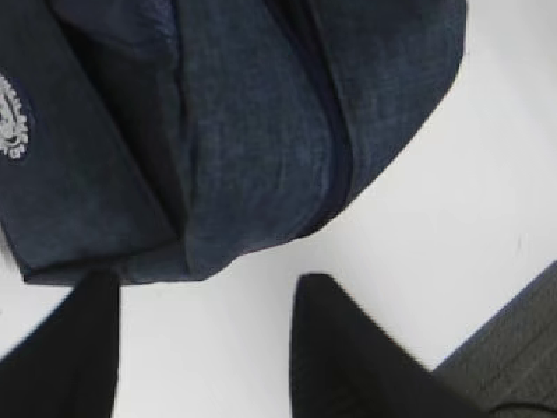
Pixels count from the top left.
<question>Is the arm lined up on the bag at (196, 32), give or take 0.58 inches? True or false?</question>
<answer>False</answer>
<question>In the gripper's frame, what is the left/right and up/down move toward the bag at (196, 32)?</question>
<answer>Left 0.1 inches, then up 1.5 inches</answer>
